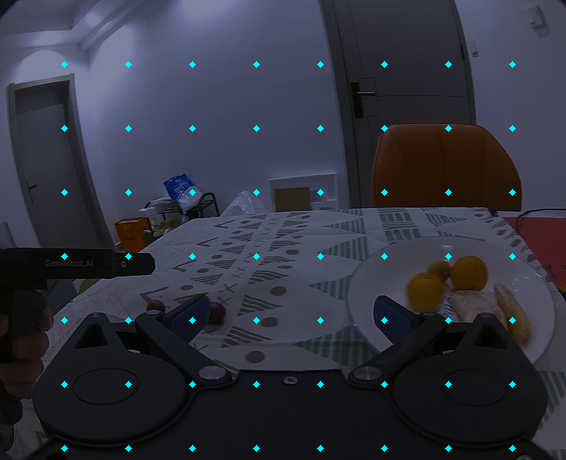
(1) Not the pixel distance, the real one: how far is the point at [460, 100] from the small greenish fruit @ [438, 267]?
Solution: 160 cm
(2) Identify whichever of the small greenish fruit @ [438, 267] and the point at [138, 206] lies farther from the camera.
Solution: The point at [138, 206].
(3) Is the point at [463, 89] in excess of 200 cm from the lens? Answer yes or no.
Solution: No
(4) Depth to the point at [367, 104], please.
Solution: Looks like 144 cm.
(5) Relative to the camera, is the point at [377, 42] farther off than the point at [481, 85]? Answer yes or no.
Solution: Yes
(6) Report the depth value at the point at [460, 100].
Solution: It's roughly 124 cm from the lens.
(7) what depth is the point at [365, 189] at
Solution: Looks like 167 cm.
